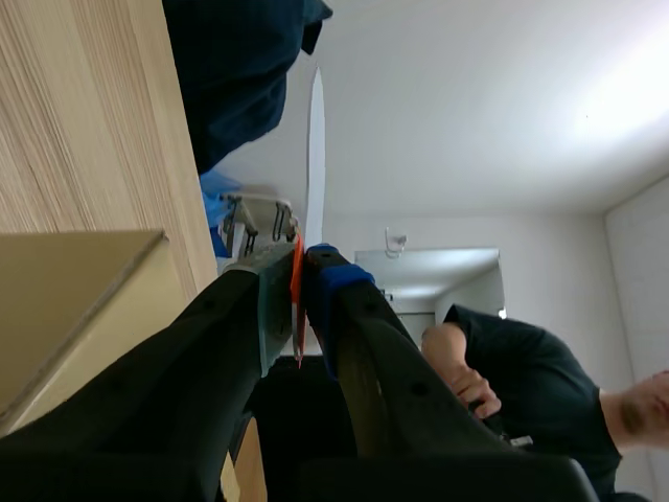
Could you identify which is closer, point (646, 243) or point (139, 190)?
point (139, 190)

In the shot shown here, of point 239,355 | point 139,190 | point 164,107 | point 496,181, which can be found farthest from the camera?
point 496,181

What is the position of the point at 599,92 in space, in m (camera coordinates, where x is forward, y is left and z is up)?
(1.380, -0.884, 0.534)

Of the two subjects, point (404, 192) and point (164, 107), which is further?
point (404, 192)

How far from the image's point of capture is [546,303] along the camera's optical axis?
240.4cm

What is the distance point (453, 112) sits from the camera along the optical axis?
59.98 inches

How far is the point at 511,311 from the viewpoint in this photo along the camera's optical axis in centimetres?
242.6

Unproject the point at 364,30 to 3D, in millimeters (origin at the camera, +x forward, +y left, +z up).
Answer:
(1165, -66, 625)

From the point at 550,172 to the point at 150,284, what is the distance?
83.61 inches

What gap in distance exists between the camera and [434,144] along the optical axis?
1742mm

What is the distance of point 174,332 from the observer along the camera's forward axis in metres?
0.08

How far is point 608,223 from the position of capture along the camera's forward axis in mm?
2387

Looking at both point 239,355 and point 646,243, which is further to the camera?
point 646,243

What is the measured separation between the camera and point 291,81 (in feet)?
4.50

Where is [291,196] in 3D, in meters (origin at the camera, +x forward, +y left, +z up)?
(2.253, 0.275, 0.289)

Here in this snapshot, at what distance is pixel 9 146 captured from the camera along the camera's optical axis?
0.21m

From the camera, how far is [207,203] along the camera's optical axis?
6.264ft

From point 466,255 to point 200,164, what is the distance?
2202mm

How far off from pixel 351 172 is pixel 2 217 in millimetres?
1855

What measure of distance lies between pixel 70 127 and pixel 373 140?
5.101 ft

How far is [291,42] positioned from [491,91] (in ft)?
3.70

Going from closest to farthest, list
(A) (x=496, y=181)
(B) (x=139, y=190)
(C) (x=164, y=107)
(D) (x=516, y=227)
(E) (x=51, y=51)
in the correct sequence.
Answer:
(E) (x=51, y=51), (B) (x=139, y=190), (C) (x=164, y=107), (A) (x=496, y=181), (D) (x=516, y=227)

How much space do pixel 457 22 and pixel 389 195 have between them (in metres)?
1.17
